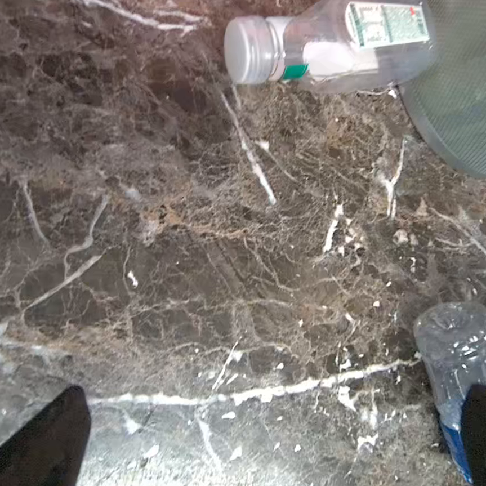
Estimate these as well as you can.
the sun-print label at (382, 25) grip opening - 30 millimetres
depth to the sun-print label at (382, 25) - 271 millimetres
